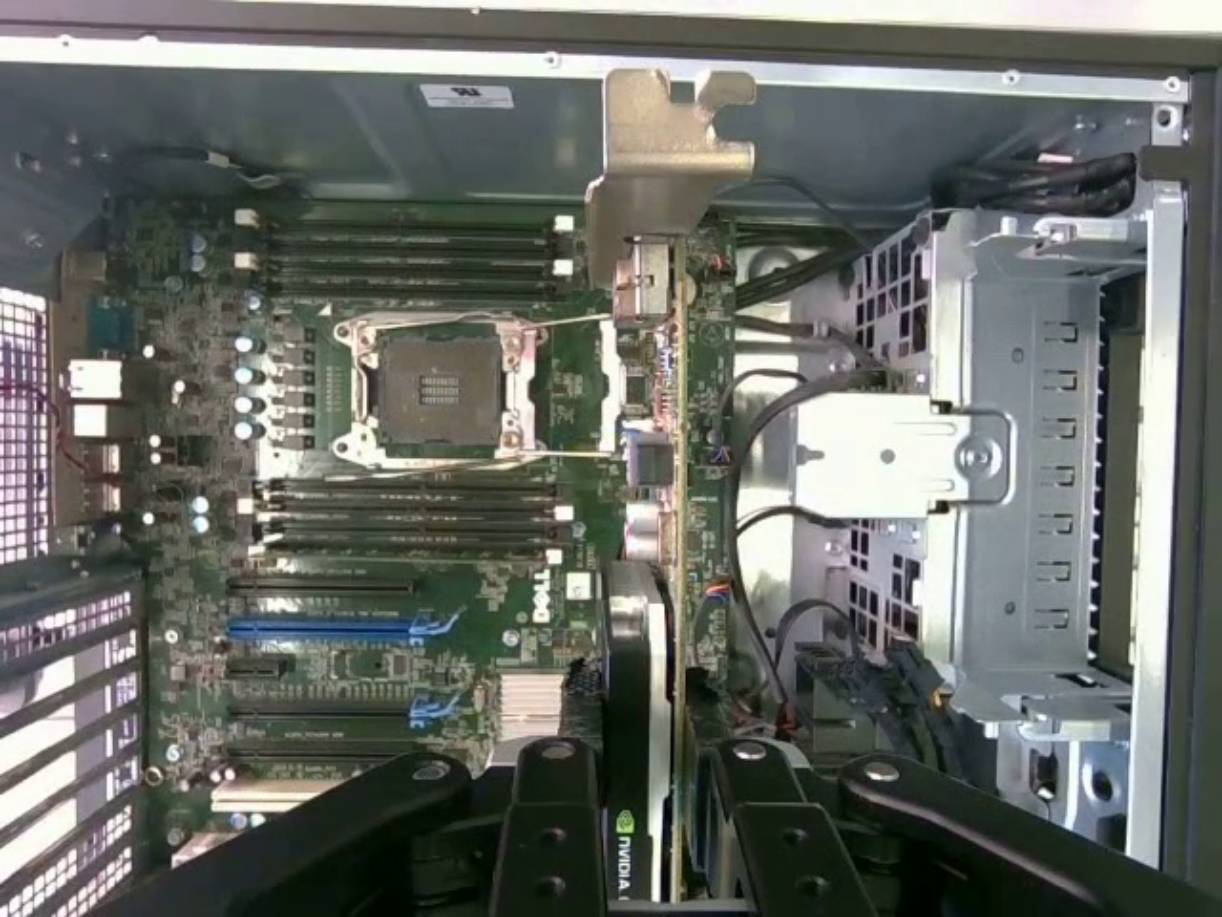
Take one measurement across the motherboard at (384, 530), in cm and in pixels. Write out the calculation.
Actual size ~ 29.2 cm
Edges: (126, 530), (720, 530)
Size in pixels = 720 - 126 = 594 px
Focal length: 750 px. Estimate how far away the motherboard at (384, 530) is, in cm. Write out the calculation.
Depth = focal length * actual size / size in pixels = 750 * 29.2 / 594 = 36.9 cm
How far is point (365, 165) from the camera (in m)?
0.328
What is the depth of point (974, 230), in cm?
29.8
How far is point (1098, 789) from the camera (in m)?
0.269
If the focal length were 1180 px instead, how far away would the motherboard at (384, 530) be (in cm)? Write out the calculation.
Depth = focal length * actual size / size in pixels = 1180 * 29.2 / 594 = 58.0 cm
